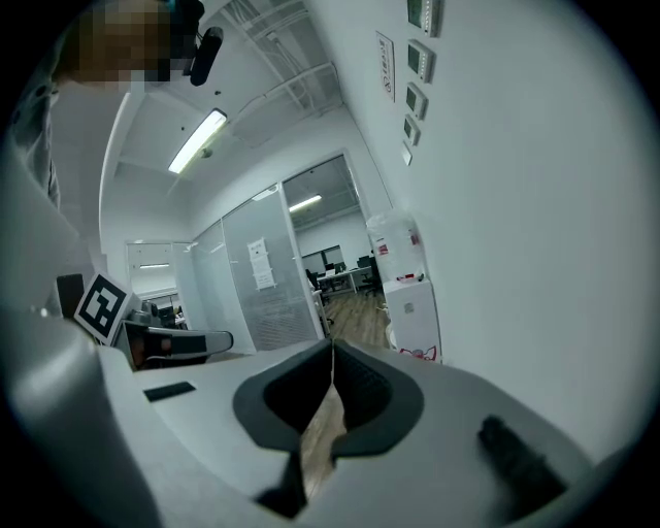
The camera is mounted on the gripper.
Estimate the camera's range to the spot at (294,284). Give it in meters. Close to 1.923 m.
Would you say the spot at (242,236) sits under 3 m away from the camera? yes
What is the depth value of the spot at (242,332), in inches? About 90.6 in from the camera.
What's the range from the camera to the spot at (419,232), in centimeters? Its depth is about 82.4 cm.
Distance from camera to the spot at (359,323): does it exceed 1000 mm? yes
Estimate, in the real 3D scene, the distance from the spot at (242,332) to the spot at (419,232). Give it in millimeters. Roughly 2827 mm in a straight line.
